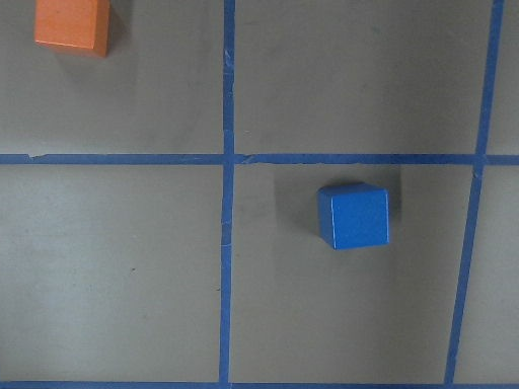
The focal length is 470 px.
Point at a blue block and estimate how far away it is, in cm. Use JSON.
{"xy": [353, 210], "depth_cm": 41.0}
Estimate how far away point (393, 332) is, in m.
0.487
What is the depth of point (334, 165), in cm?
45.0
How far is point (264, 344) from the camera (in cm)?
49.2
